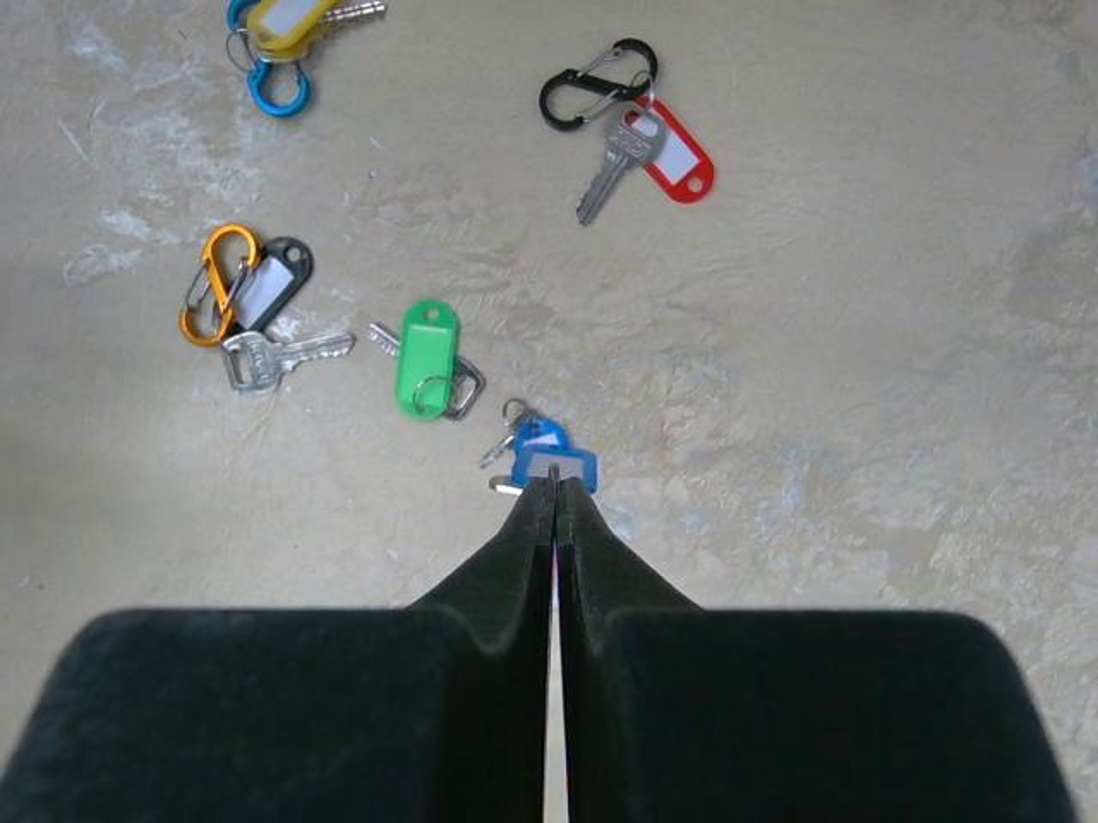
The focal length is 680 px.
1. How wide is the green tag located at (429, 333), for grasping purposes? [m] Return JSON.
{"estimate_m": 0.022}
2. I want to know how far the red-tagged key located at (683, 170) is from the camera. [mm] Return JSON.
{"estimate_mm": 274}
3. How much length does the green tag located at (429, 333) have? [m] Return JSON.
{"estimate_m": 0.048}
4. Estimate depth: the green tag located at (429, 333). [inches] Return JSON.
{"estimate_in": 10.8}
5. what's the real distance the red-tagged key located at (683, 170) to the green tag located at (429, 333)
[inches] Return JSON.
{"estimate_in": 4.8}
